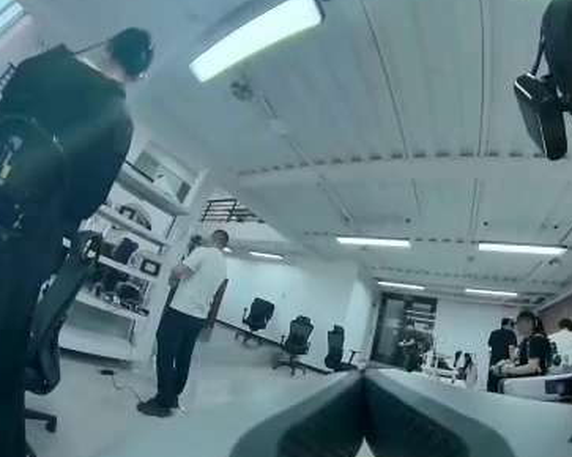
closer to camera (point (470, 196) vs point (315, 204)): Point (470, 196)
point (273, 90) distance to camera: 210 centimeters
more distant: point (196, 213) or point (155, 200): Point (196, 213)
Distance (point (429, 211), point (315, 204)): 173 centimeters
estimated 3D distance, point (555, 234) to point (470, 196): 161 centimeters
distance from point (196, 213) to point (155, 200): 62 centimeters
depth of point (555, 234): 193 centimeters
